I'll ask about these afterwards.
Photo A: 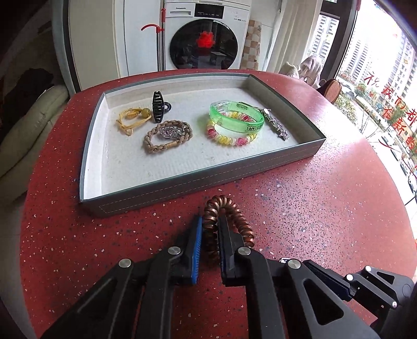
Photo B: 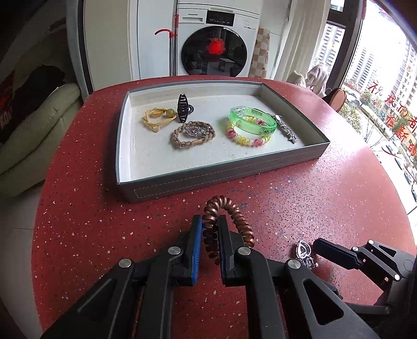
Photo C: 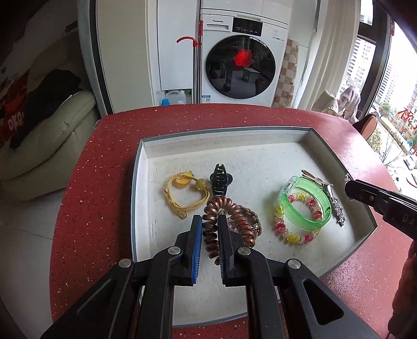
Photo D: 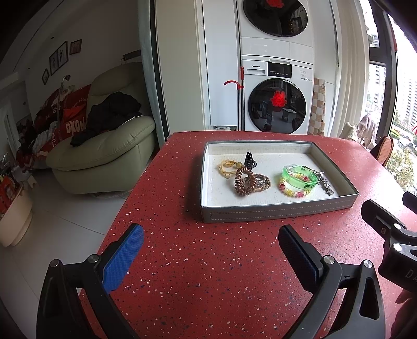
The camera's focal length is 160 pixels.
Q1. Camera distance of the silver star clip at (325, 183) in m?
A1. around 0.264 m

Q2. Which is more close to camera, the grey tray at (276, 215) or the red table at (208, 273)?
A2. the red table

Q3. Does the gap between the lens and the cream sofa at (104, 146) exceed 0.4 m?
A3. yes

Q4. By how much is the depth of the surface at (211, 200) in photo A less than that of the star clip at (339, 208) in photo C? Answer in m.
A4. 0.034 m

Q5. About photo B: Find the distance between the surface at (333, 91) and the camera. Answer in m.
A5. around 0.581 m

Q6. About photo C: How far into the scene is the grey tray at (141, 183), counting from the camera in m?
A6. around 0.174 m

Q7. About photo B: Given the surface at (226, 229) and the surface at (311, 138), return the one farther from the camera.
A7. the surface at (311, 138)

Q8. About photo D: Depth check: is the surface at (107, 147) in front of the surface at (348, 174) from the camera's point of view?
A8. no

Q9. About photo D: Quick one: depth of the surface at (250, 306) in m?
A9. around 0.134 m

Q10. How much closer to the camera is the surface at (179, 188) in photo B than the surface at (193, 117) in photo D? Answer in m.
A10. 0.841 m

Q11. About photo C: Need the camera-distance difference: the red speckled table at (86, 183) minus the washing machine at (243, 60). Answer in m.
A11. around -0.648 m

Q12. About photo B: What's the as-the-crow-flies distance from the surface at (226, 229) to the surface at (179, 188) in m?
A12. around 0.071 m

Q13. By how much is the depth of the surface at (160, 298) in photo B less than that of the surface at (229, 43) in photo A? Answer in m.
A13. 0.808 m

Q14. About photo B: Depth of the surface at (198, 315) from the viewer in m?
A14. around 0.096 m

